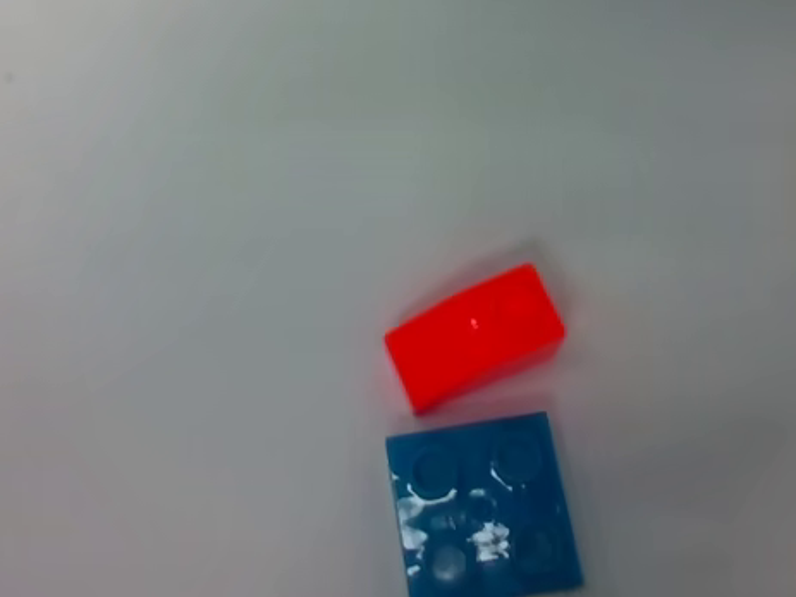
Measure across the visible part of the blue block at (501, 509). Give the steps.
Real size: about 3.0 cm
Edges: (397, 527), (565, 499)
Size in the image = sqrt((565 - 397)^2 + (527 - 499)^2) = 170 px
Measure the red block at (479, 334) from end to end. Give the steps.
Real size: about 3.2 cm
Edges: (396, 372), (553, 302)
Size in the image = sqrt((553 - 396)^2 + (372 - 302)^2) = 172 px
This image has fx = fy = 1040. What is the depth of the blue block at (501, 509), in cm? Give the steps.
Distance = focal length * real size / size in the image = 1040 * 3.0 / 170 = 18.4 cm
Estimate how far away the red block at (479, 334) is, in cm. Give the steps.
Distance = focal length * real size / size in the image = 1040 * 3.2 / 172 = 19.3 cm
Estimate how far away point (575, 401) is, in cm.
20.1
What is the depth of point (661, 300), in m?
0.21
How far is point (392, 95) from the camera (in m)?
0.22
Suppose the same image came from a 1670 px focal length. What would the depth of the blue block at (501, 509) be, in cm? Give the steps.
Distance = focal length * real size / size in the image = 1670 * 3.0 / 170 = 29.5 cm
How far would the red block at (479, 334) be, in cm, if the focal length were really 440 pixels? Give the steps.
Distance = focal length * real size / size in the image = 440 * 3.2 / 172 = 8.2 cm
